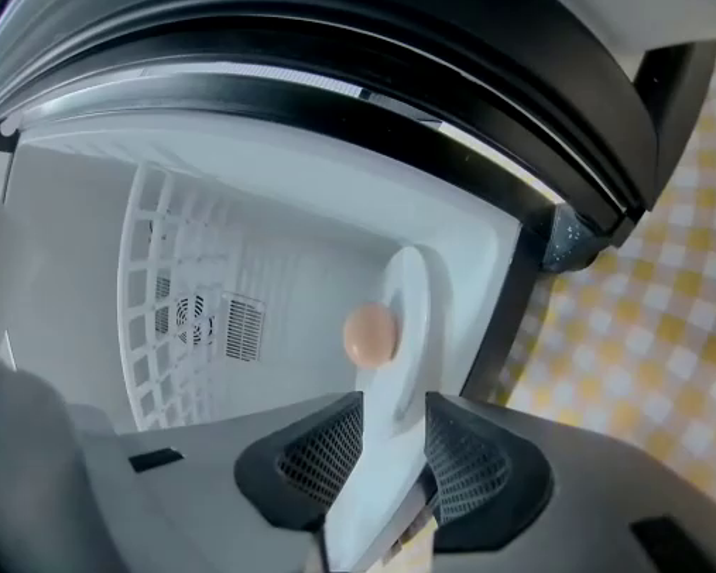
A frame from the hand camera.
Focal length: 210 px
point (534,387) camera depth:
0.086 m
depth to point (386,455):
0.134 m
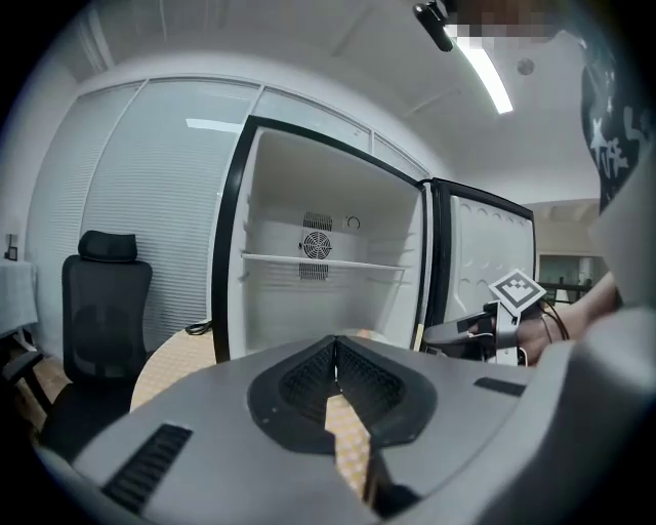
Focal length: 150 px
point (246,240) camera depth:
0.222 m
depth to point (411,235):
0.354 m
